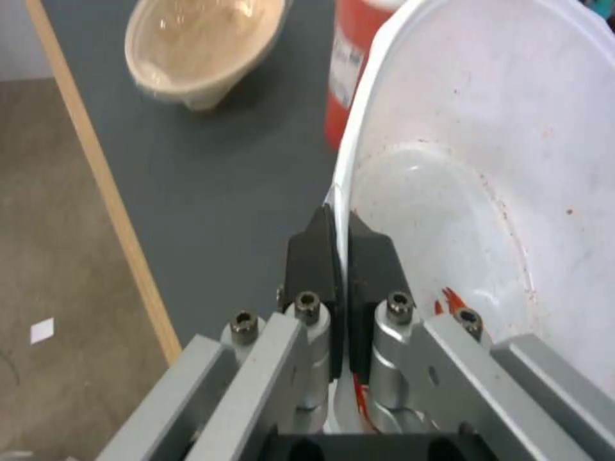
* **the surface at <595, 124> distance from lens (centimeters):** 17.5
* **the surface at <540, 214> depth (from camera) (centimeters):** 19.6
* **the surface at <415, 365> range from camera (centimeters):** 8.2
